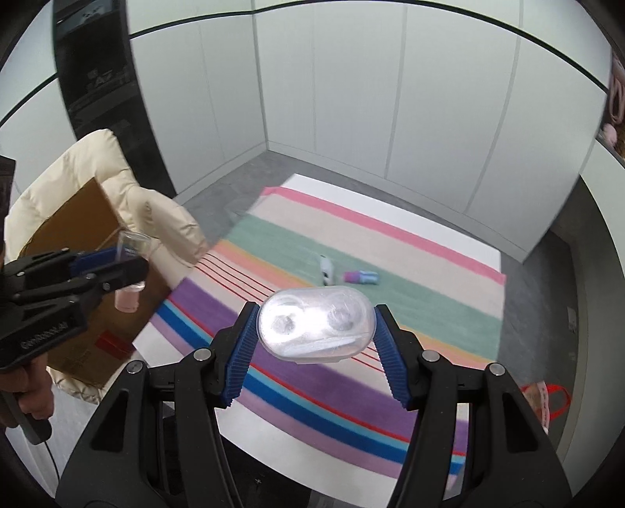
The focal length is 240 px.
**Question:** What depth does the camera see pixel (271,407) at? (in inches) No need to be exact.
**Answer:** ~10 inches

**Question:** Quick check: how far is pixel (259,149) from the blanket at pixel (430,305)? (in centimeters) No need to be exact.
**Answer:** ~156 centimeters

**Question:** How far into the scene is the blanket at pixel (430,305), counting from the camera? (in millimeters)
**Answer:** ~357 millimeters

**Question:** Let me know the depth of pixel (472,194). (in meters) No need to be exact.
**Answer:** ~0.94 meters

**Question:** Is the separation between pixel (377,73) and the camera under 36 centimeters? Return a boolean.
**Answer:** False

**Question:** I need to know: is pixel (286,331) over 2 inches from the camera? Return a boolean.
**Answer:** True

